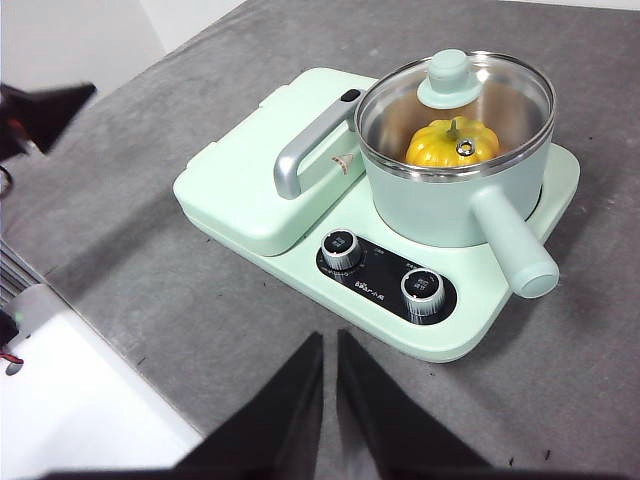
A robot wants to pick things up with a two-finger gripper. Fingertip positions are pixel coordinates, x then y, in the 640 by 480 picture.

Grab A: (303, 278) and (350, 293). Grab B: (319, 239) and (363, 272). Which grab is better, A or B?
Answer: B

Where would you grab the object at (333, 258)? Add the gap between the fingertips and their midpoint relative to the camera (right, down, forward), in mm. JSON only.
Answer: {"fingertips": [[316, 271], [366, 237]], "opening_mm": 56, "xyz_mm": [13, 14, 406]}

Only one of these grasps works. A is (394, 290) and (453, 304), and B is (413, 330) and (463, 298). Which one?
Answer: A

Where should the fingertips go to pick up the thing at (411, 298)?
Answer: [[389, 298], [459, 291]]

